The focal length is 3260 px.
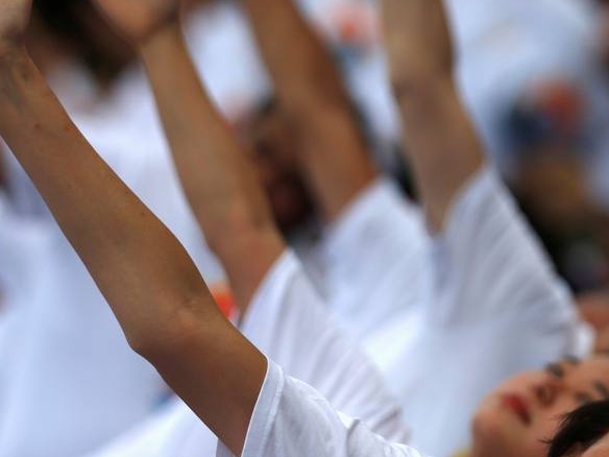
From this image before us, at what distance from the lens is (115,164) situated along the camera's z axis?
654cm

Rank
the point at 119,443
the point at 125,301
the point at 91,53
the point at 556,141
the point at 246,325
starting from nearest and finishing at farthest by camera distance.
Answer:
the point at 125,301, the point at 246,325, the point at 119,443, the point at 556,141, the point at 91,53

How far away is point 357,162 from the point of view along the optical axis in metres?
6.32

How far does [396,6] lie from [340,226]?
818mm

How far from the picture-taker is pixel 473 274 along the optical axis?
17.8 feet

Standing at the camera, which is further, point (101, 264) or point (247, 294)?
point (247, 294)

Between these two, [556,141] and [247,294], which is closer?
[247,294]

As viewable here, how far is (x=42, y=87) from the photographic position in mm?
3799

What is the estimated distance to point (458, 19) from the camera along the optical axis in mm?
12777

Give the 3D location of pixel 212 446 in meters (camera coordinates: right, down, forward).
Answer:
(-0.16, 0.37, 5.56)

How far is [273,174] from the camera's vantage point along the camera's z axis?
7257 millimetres

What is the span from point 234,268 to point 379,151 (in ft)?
17.1

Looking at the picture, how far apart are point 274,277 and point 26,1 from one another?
3.74 ft

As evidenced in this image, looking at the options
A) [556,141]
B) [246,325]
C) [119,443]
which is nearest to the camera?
[246,325]

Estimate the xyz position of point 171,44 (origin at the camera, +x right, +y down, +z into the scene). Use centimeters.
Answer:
(-21, -28, 504)

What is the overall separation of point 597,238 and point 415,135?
9372 millimetres

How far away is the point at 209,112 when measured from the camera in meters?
5.16

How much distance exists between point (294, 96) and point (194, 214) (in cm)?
105

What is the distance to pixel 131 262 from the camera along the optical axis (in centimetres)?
371

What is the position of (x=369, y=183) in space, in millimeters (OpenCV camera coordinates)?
(128, -89, 6404)

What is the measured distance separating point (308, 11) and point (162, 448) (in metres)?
8.27

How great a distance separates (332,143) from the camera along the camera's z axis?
6.26 metres

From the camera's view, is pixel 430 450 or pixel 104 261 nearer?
pixel 104 261
